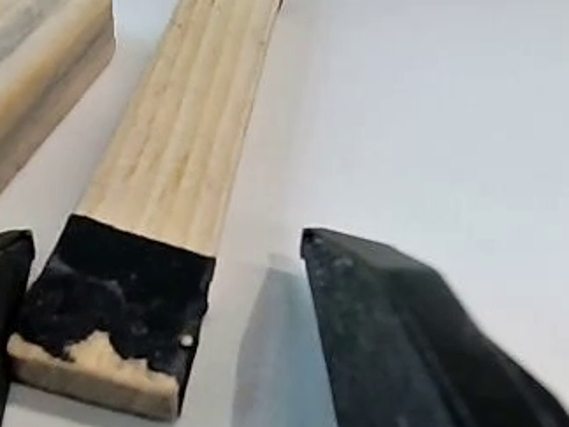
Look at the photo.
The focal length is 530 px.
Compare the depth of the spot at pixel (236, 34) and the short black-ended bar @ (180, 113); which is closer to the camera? the short black-ended bar @ (180, 113)
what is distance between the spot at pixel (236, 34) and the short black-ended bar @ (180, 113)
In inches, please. approx. 1.4 inches
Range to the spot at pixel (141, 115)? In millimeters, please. approx. 113 millimeters
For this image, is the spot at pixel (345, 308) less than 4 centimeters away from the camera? no
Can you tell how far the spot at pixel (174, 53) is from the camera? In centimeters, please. approx. 12.9 centimeters
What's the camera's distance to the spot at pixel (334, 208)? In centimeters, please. approx. 12.4 centimeters
